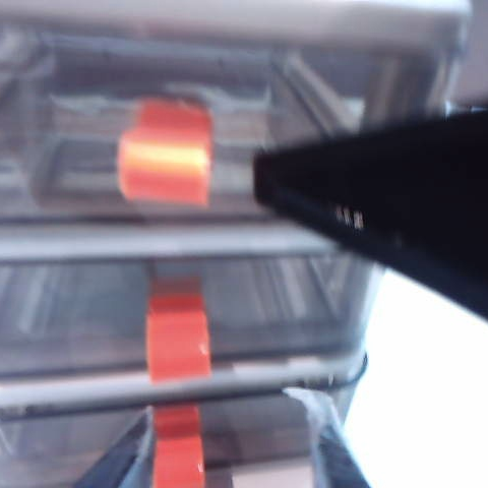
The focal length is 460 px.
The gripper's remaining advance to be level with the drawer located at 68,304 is 3.7 cm.
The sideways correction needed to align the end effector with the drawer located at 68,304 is 4.9 cm to the left.
